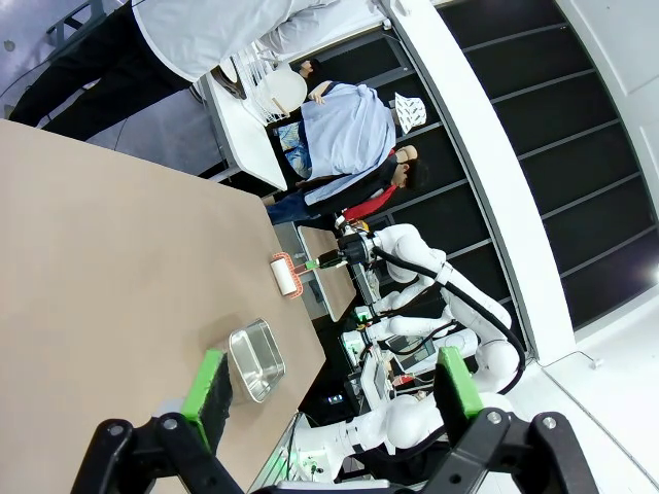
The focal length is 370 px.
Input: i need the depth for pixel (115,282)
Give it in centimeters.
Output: Roughly 44.0 cm.
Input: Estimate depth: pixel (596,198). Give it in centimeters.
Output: About 373.1 cm.
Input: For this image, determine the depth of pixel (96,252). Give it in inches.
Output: The camera is 16.7 in from pixel (96,252).
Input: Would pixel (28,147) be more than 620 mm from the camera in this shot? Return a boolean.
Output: false
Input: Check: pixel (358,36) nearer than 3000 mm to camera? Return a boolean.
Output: false
